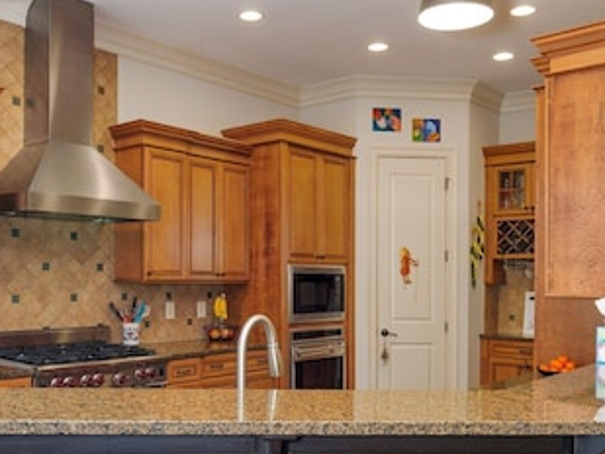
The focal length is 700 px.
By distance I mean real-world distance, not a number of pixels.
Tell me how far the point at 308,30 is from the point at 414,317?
101 inches

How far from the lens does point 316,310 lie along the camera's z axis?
5.36 meters

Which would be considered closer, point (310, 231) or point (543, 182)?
point (543, 182)

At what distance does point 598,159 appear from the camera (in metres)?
3.17

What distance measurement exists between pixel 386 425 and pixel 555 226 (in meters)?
2.05

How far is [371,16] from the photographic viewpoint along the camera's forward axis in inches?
180

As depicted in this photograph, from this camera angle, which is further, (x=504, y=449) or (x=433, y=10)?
(x=433, y=10)

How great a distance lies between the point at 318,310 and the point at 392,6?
2.26 meters

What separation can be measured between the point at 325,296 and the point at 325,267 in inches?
9.0

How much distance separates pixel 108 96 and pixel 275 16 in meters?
1.23

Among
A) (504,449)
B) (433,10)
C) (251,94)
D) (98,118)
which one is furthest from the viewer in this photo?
(251,94)

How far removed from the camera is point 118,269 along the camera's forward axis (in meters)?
4.65

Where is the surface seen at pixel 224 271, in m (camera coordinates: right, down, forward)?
(-0.58, 0.32, 5.05)

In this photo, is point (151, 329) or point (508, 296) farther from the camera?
point (508, 296)

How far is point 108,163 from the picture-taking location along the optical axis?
163 inches

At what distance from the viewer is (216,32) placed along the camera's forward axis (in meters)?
4.81

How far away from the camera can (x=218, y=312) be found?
17.2 feet

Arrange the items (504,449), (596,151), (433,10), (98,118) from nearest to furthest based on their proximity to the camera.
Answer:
(504,449)
(433,10)
(596,151)
(98,118)

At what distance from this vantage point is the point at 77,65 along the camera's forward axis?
4152mm

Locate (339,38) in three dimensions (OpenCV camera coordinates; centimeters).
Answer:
(25, -132, 499)

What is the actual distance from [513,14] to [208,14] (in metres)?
1.92

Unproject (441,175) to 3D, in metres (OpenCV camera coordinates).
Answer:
(1.18, -0.44, 6.09)

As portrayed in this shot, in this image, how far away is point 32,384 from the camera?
3.41 metres
